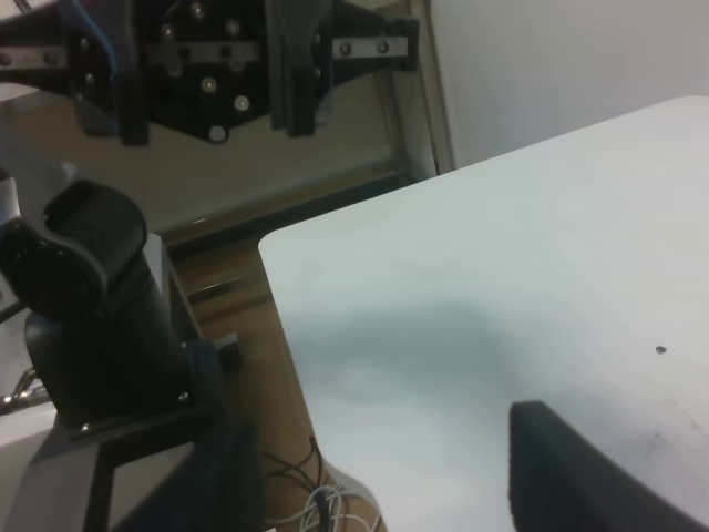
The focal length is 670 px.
Prompt: Less than 300 mm from the camera: is that where the surface at (486, 223) is? (Y/N)
Response: N

Prompt: What distance separates the surface at (125, 264) from the surface at (434, 307)?
Response: Approximately 276 mm

Prompt: Which one is more in the foreground, the surface at (403, 436) or the surface at (381, 317)?
Response: The surface at (403, 436)

Prompt: What is the true 3D distance from the surface at (541, 19) to the surface at (194, 236)?
Response: Approximately 1443 mm

Prompt: Checking: how far is the surface at (125, 264) from my camera right now?
Response: Approximately 419 mm

Prompt: How far apart, point to point, are the surface at (486, 223) and the surface at (381, 317)?
Response: Approximately 189 mm

Prompt: I want to know how far the surface at (434, 307) is from the camera.
Response: Approximately 590 mm

Prompt: Range to the surface at (194, 236)?
Response: Approximately 2278 mm

